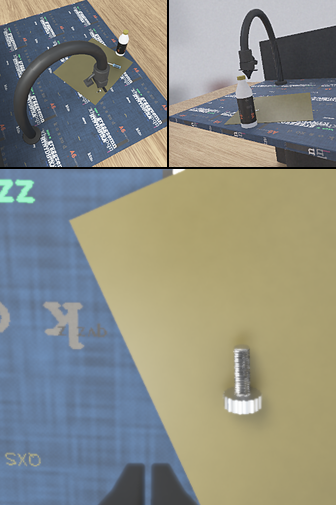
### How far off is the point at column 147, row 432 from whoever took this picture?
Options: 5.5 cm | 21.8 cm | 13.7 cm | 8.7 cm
21.8 cm

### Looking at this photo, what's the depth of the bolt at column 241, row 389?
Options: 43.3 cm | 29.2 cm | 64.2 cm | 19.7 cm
19.7 cm

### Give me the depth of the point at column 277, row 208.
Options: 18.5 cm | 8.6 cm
18.5 cm

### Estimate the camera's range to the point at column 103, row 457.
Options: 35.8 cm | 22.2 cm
22.2 cm

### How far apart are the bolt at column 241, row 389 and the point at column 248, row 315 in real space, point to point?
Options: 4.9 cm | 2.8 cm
2.8 cm

